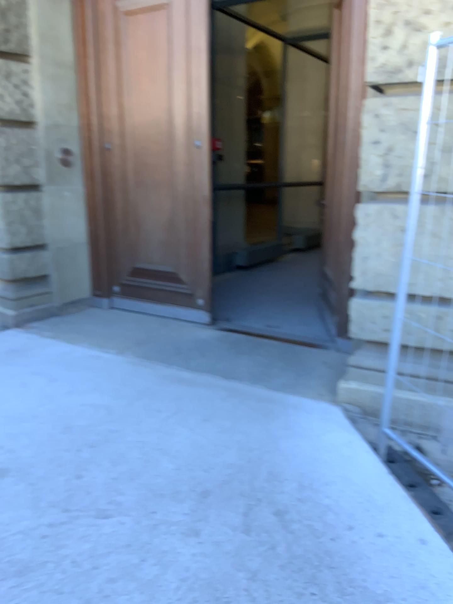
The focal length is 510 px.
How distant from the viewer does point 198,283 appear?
426 cm

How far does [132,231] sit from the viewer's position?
451 centimetres

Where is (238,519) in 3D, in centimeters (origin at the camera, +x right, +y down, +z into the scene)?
(4, 87, 201)

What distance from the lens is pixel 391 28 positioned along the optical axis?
2.37m

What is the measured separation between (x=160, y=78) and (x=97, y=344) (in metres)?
2.15

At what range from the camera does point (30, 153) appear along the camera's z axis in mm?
4250

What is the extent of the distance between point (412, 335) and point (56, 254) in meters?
3.20

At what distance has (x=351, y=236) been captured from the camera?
2.85m

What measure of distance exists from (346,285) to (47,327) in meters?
2.50

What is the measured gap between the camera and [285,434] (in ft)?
8.49

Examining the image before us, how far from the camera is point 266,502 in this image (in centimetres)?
210

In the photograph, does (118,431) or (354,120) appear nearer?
(118,431)

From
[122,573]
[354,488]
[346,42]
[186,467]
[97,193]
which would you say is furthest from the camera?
[97,193]

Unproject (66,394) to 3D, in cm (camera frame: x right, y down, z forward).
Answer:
(-97, 56, 306)

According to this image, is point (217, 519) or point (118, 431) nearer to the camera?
point (217, 519)

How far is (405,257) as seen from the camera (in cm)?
239

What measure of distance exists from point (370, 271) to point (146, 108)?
8.18ft

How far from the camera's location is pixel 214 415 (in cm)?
279

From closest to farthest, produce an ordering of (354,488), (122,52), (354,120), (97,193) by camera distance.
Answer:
1. (354,488)
2. (354,120)
3. (122,52)
4. (97,193)

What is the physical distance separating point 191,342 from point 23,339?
1.32 m

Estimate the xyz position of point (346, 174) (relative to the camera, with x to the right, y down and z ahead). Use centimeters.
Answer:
(74, -78, 317)

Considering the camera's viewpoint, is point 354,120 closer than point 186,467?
No

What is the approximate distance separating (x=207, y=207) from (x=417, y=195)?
2059mm
